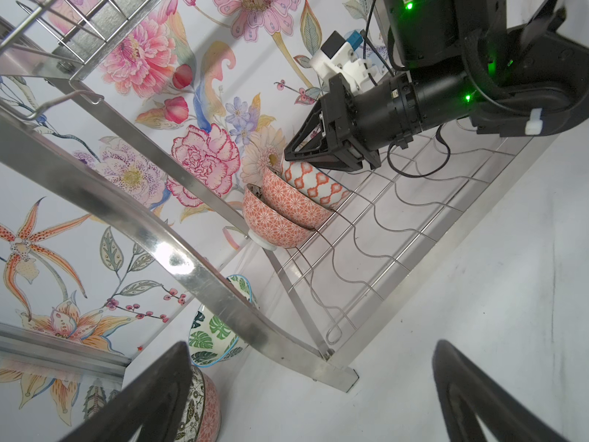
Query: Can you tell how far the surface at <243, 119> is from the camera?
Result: The depth is 19.3 inches.
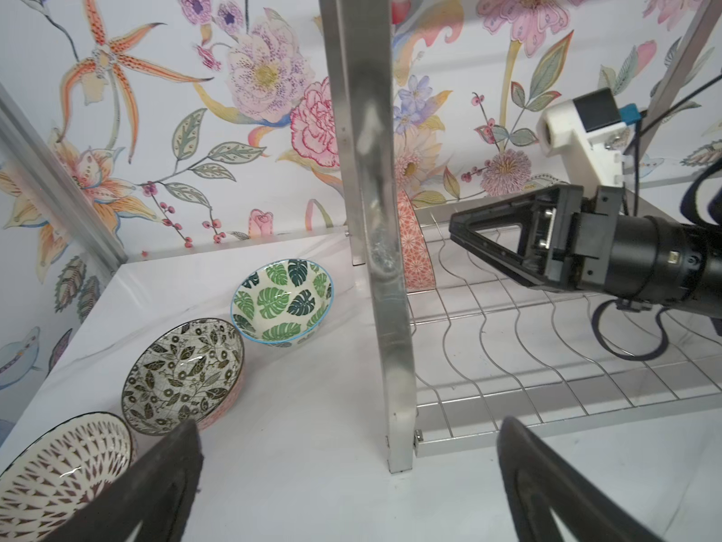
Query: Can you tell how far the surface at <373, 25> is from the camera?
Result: The depth is 4.6 inches.
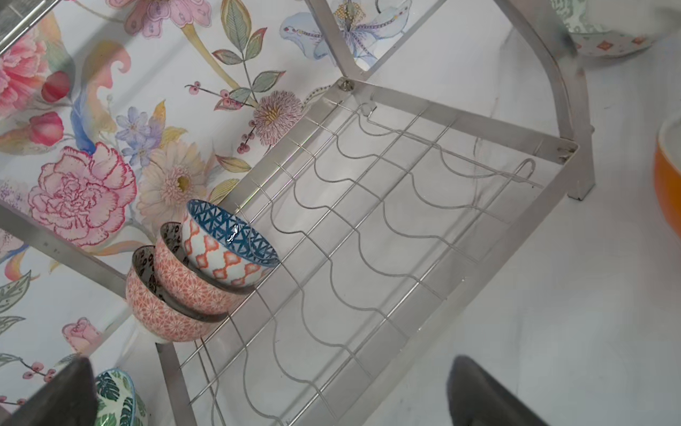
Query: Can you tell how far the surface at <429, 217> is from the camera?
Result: The depth is 15.2 inches.
